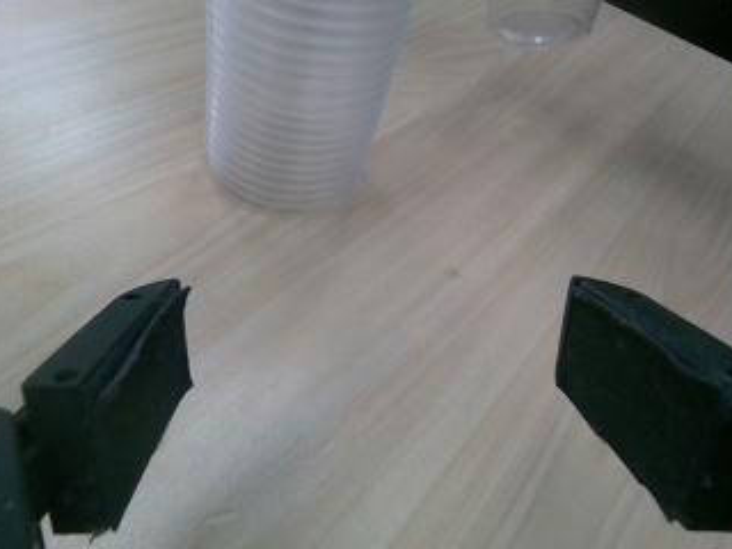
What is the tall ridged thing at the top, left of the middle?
It looks like a stack of clear plastic cups nested together.

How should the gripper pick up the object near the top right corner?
Hold it lightly by its sides, since its thin see-through wall could buckle if squeezed hard.

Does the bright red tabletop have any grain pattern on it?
It's pale wood-coloured, not red, with grain.

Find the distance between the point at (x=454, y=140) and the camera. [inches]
10.8

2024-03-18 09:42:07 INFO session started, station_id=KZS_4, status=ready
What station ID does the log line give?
KZS_4

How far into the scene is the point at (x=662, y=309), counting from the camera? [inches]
3.3

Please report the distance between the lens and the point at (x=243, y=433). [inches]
5.8

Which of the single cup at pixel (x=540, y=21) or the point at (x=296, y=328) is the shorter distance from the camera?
point at (x=296, y=328)

